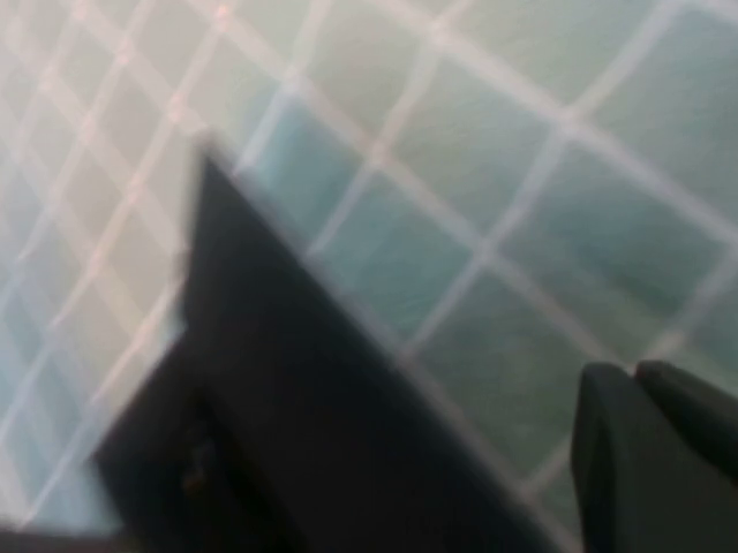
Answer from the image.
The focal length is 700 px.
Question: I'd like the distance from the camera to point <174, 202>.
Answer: 34.5 cm

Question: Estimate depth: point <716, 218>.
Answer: 19.1 cm

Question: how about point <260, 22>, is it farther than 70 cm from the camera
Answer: No

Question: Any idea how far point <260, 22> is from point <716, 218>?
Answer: 22.1 cm

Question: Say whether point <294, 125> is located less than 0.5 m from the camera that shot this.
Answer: Yes

